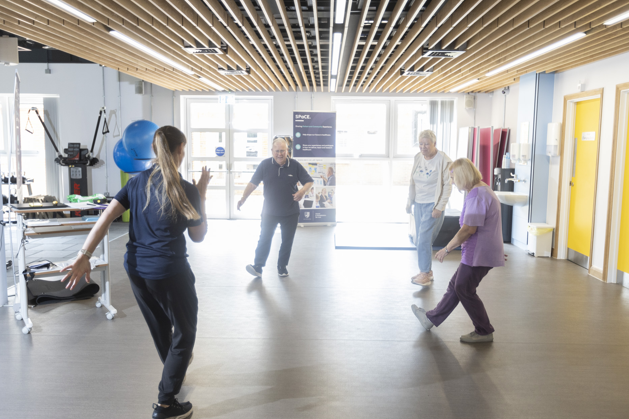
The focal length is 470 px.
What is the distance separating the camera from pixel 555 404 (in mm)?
2829

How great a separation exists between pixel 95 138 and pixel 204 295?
21.6 ft

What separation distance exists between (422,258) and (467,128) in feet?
17.6

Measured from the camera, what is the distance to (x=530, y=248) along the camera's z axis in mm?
7233

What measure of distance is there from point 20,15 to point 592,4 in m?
5.01

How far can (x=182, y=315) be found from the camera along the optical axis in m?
2.42

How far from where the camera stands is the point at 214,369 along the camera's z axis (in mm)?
3243

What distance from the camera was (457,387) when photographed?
302 centimetres

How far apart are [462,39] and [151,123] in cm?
357

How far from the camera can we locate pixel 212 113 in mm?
10712

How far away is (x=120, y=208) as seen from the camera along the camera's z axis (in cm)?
231

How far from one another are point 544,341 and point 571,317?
2.62ft

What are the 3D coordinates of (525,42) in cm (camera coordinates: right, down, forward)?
(235, -186, 521)

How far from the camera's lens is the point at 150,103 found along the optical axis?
10.3 meters

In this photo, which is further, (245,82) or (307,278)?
(245,82)

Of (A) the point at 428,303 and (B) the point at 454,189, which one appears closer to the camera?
(A) the point at 428,303

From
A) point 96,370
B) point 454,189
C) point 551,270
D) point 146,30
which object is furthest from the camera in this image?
point 454,189

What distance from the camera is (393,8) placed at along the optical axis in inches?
211

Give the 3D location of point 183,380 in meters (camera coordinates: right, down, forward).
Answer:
(-0.75, 0.98, 2.69)

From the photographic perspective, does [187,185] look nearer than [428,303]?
Yes

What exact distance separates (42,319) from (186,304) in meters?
2.55

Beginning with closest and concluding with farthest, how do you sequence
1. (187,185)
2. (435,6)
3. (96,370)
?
(187,185), (96,370), (435,6)

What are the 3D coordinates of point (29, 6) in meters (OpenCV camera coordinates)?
(-2.46, -1.76, 4.05)
